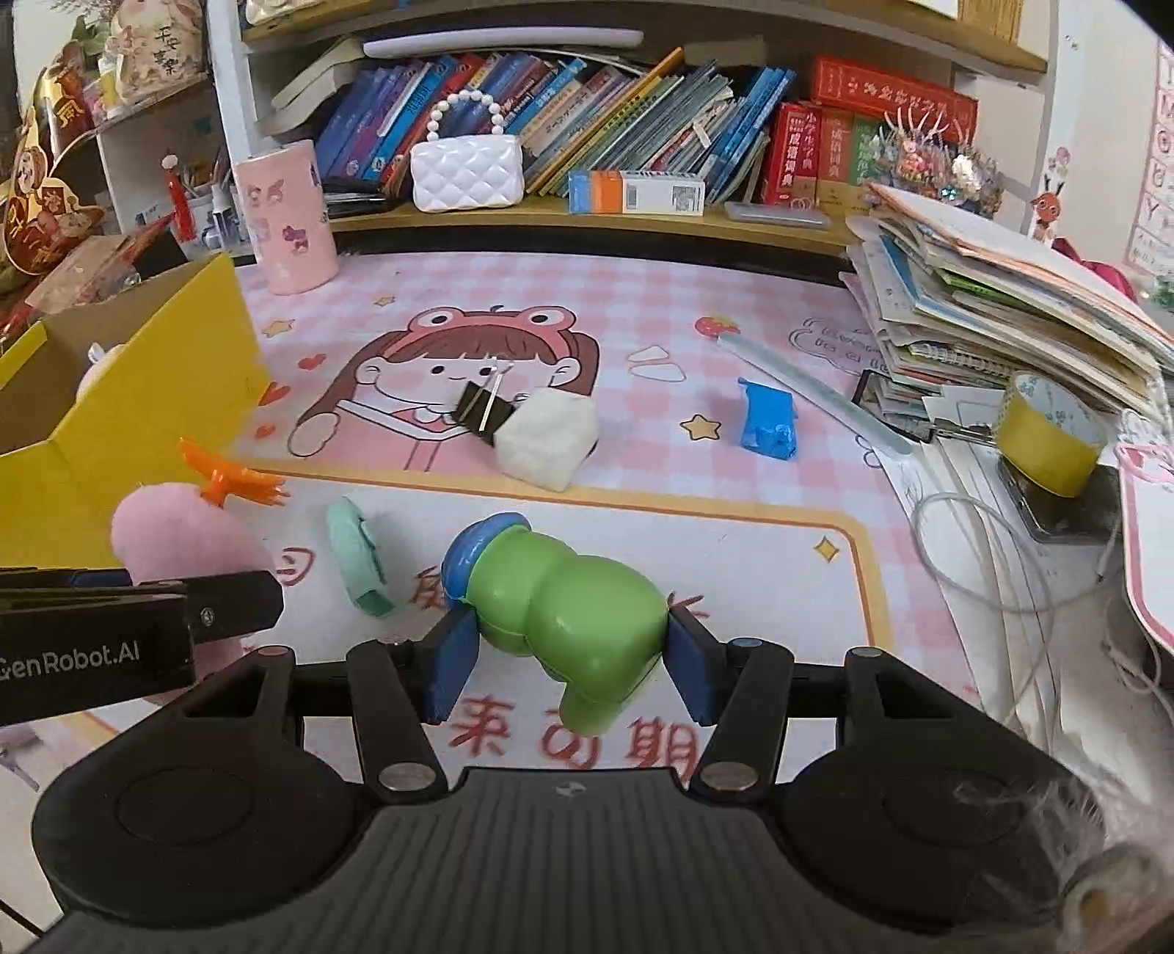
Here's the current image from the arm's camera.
Looking at the pink plush toy and the yellow cardboard box, the one further back is the yellow cardboard box.
The white cube sits 29.5 centimeters from the camera.
Measured across, the white cube comes to 4.8 centimeters.
